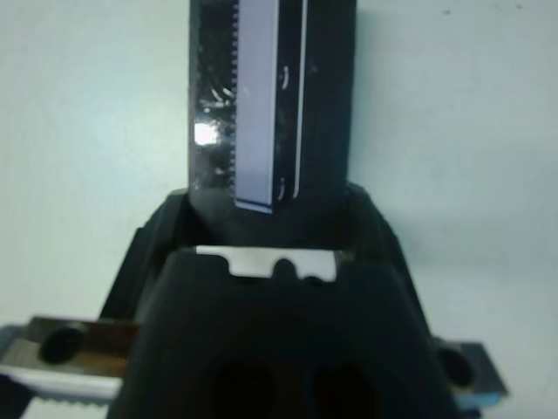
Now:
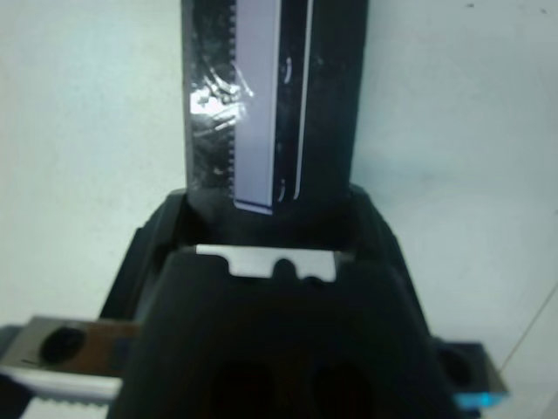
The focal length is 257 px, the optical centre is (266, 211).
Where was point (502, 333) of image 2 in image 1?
out of view
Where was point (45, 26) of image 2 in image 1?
[82, 74]
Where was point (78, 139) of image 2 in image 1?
[105, 166]
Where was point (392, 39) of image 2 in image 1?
[383, 49]
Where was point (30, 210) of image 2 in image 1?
[57, 237]
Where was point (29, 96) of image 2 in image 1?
[65, 133]
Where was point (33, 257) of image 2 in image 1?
[56, 285]
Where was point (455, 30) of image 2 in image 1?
[442, 33]
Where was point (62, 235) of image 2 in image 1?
[85, 259]
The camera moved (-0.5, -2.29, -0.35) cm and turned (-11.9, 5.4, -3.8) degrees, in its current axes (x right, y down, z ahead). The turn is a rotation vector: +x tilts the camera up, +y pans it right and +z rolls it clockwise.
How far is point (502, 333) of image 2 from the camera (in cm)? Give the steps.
Same point in image 1: out of view, so can't triangulate
Depth ≈ 16.4 cm
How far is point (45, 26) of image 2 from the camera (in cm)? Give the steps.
Same point in image 1: (82, 74)
Lens distortion: too large to triangulate
Depth ≈ 11.5 cm
